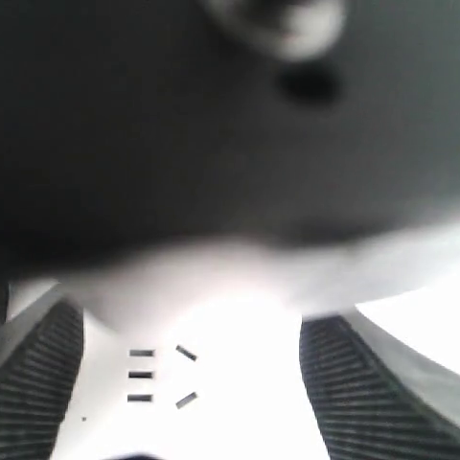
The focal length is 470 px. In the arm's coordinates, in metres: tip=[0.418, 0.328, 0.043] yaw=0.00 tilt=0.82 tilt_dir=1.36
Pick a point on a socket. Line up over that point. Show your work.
Socket: at (158, 376)
Spot straight below the gripper: (165, 361)
Gap right in the picture ≈ -0.002 m
Gap up in the picture ≈ -0.004 m
Picture right, in the arm's axes = (cos(yaw), sin(yaw)) = (cos(0.00), sin(0.00)) = (1.000, 0.000)
Picture up, in the arm's axes = (-sin(yaw), cos(yaw)) = (0.000, 1.000)
Move = gap right · picture right + gap up · picture up = -0.002 · (1.000, 0.000) + (-0.004) · (0.000, 1.000) = (-0.002, -0.004) m
Goal = tip + move = (0.418, 0.328) + (-0.002, -0.004) = (0.416, 0.324) m
Distance to move = √((-0.002)² + (-0.004)²) = 0.004 m
Lined up already (within 0.02 m)? 0.004 < 0.02, so yes
